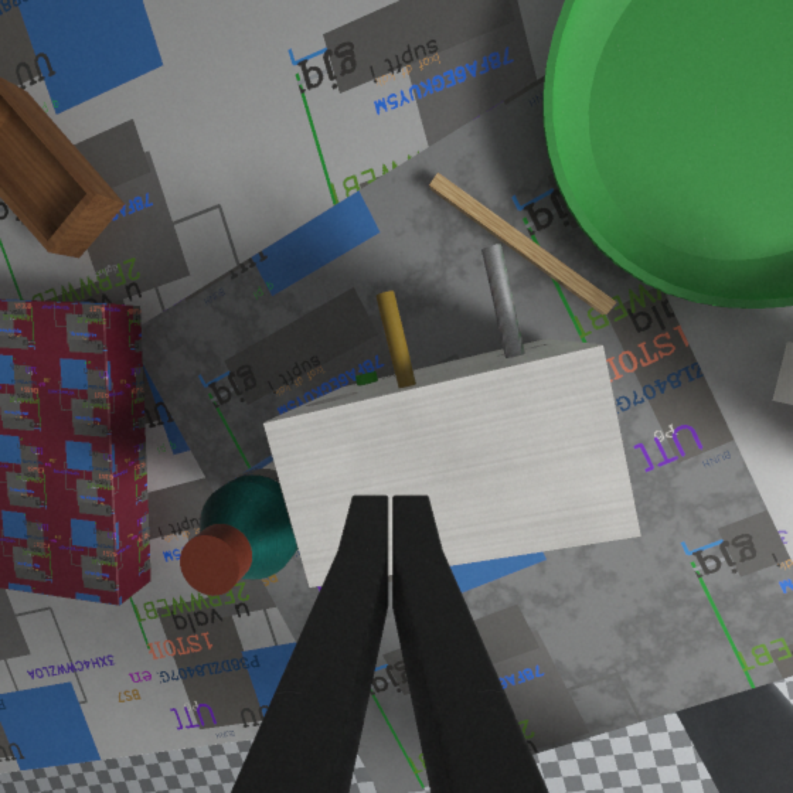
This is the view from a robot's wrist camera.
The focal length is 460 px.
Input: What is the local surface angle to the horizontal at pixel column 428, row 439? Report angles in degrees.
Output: 0
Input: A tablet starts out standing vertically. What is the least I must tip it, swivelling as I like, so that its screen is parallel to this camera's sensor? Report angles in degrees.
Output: 78
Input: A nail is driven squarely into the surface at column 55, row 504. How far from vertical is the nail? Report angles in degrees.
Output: 0
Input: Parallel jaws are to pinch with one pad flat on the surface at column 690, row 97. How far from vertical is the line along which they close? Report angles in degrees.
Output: 0
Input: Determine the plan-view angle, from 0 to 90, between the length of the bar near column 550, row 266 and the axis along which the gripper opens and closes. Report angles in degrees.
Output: 36
